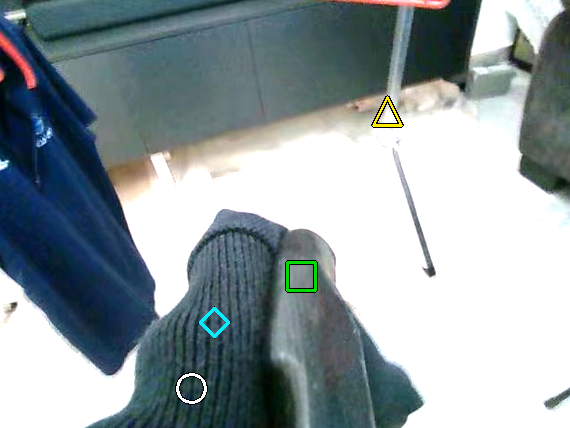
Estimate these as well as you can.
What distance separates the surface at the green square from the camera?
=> 7.8 centimetres
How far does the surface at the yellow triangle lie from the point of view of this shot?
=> 79.5 centimetres
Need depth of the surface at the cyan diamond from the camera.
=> 6.8 centimetres
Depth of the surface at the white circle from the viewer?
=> 6.1 centimetres
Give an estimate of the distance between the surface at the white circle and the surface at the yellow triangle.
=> 81.4 centimetres
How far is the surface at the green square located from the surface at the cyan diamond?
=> 2.1 centimetres
